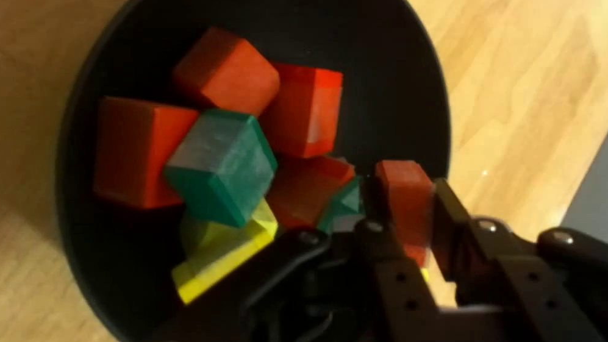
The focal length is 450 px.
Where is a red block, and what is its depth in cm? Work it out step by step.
Position in the image: (226, 77)
Edges: (192, 48), (265, 107)
Size in pixels = sqrt((265 - 192)**2 + (107 - 48)**2) = 94 px
Physical size ~ 3.8 cm
Distance from the camera = focal length * physical size / size in pixels = 450 * 3.8 / 94 = 18.2 cm
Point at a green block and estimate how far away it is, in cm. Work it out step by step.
Position in the image: (221, 167)
Edges: (191, 215), (256, 118)
Size in pixels = sqrt((256 - 191)**2 + (215 - 118)**2) = 117 px
Physical size ~ 4.5 cm
Distance from the camera = focal length * physical size / size in pixels = 450 * 4.5 / 117 = 17.3 cm
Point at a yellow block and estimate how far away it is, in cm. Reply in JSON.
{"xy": [221, 246], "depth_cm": 18.0}
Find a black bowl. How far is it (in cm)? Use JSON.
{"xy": [305, 0], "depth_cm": 20.1}
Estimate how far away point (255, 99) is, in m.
0.19
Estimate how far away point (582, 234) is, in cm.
12.2
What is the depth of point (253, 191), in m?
0.17
